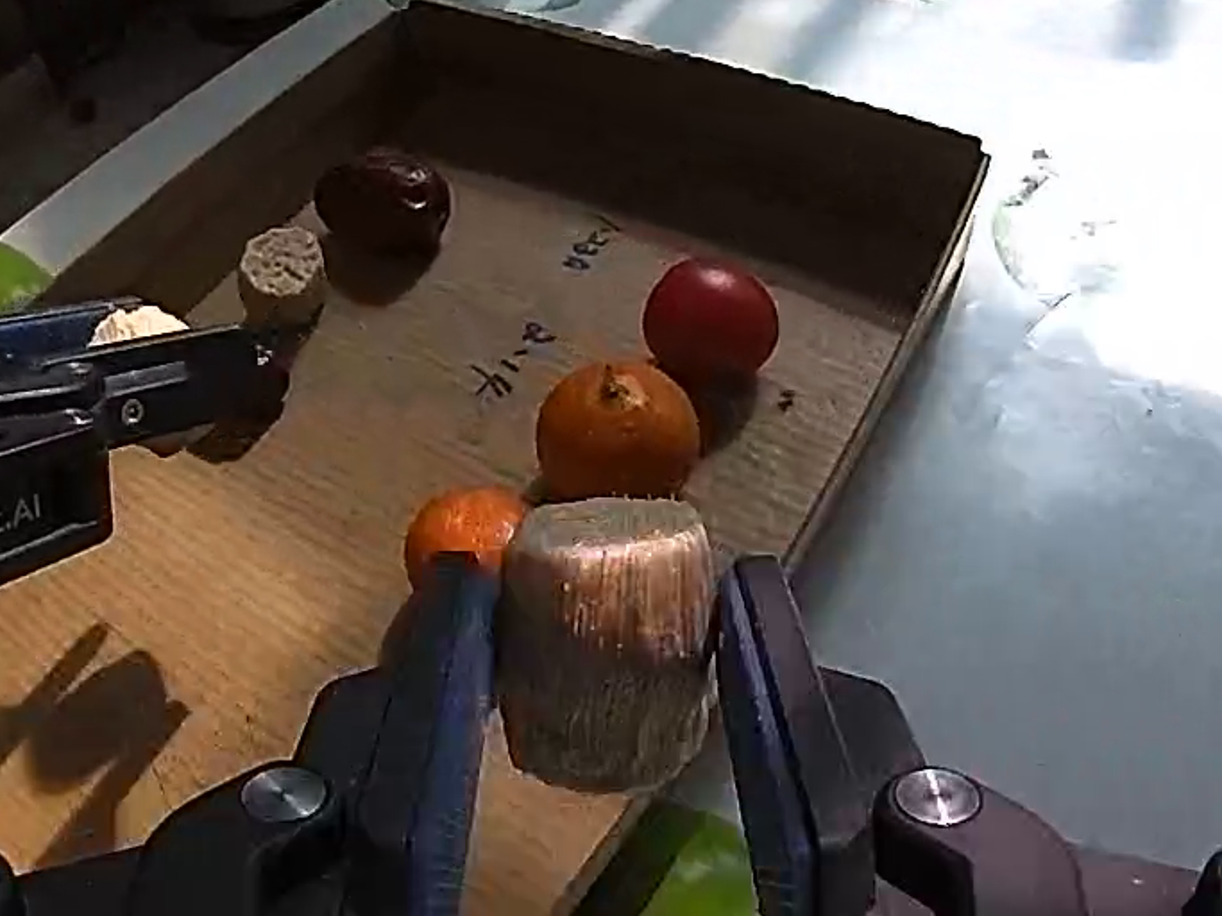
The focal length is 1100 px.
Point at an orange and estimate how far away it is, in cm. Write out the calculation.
Pixel: (612, 423)
Endpoints: (535, 431), (698, 428)
Span in pixels = sqrt((698 - 535)^2 + (431 - 428)^2) = 163 px
True span: about 3.5 cm
Depth = focal length * true span / span in pixels = 1100 * 3.5 / 163 = 23.6 cm
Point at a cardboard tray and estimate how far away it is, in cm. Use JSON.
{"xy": [36, 721], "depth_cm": 22.0}
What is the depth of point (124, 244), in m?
0.296
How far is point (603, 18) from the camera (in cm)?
41.4
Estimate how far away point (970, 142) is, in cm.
27.3
